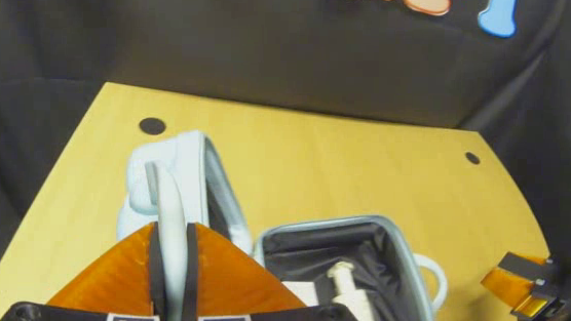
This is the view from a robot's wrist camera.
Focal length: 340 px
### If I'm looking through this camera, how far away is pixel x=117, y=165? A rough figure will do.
It's about 0.49 metres away.

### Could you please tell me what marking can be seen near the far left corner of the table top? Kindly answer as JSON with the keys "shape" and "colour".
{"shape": "round spot", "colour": "black"}

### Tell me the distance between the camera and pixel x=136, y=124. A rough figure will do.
Depth: 0.58 metres.

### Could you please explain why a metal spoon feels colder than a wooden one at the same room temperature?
Metal conducts heat away from your hand faster than wood does.

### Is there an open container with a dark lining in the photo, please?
Yes, there is.

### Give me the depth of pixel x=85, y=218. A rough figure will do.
Somewhere near 0.40 metres.

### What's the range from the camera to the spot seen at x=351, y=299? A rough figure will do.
Around 0.41 metres.

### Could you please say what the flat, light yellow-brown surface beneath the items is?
A table top

